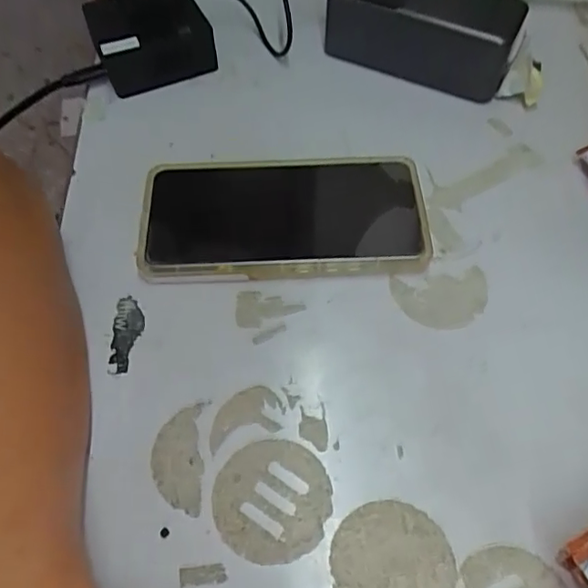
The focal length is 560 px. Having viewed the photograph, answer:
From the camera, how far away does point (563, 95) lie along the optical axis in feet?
1.334

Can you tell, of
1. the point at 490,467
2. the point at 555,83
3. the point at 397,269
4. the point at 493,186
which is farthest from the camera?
the point at 555,83

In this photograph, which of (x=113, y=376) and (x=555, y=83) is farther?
(x=555, y=83)

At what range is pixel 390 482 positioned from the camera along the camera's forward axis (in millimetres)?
263

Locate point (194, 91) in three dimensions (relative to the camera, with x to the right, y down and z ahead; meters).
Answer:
(-0.077, -0.157, 0.436)

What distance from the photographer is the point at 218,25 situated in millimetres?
434

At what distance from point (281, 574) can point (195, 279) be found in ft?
0.517

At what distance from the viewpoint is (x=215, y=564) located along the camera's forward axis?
24.5 cm

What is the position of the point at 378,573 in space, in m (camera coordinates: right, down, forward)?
(0.037, 0.122, 0.243)

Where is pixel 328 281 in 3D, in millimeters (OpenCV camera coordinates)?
(20, -7, 321)

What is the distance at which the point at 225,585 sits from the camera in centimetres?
24.1

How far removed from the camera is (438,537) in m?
0.251

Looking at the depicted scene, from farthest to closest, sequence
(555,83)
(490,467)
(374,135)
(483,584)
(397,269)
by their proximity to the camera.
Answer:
(374,135) > (555,83) > (397,269) > (490,467) > (483,584)

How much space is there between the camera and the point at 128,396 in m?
0.287

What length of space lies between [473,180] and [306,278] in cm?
13.4

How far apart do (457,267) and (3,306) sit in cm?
24.0

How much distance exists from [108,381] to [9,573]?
0.111m

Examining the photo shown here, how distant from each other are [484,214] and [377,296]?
0.092 metres

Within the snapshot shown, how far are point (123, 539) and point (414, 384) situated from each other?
0.512 ft

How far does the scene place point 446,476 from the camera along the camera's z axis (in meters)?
0.264

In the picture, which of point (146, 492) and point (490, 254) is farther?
point (490, 254)

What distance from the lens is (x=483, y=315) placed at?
0.310 metres

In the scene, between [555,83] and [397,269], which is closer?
[397,269]
